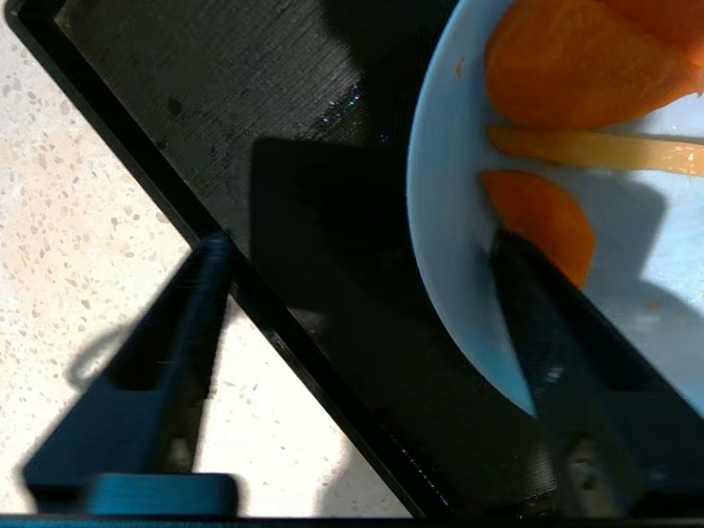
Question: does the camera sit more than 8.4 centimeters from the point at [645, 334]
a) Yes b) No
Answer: a)

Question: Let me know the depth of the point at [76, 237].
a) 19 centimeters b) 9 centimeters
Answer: a)

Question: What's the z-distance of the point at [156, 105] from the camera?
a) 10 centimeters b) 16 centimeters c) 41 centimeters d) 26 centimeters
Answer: b)

